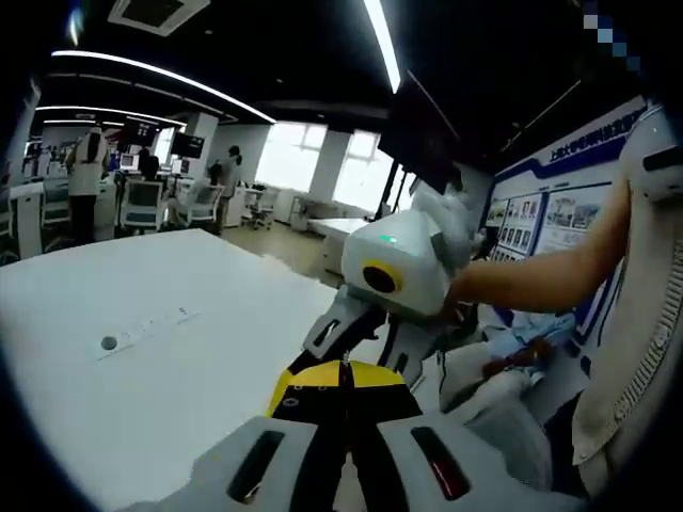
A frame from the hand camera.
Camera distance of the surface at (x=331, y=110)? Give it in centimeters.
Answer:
372.2 cm
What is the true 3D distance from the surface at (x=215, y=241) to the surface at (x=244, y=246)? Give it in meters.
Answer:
2.465 m
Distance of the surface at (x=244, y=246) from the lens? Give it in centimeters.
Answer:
318.5 cm
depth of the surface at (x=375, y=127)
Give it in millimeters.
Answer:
4305 mm
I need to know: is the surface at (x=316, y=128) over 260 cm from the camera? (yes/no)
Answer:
Yes
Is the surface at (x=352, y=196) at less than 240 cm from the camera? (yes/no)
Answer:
No
